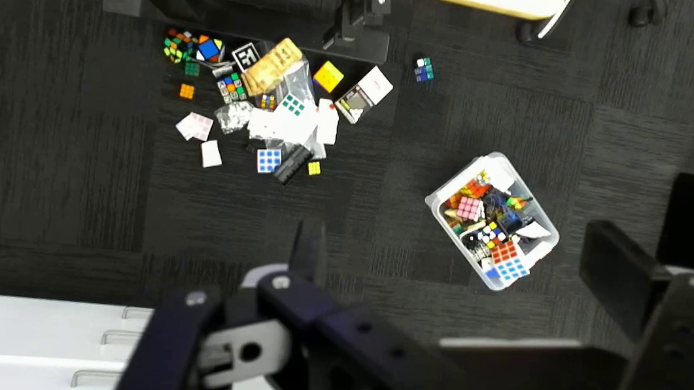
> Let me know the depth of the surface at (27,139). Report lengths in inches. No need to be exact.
around 48 in
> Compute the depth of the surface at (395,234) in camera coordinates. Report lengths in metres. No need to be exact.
around 1.40 m
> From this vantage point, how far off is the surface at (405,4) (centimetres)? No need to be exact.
around 130 cm
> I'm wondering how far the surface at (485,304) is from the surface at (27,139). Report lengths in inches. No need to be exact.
around 52 in
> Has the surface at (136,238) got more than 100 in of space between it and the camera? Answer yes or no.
no
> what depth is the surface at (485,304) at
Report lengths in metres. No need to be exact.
around 1.48 m
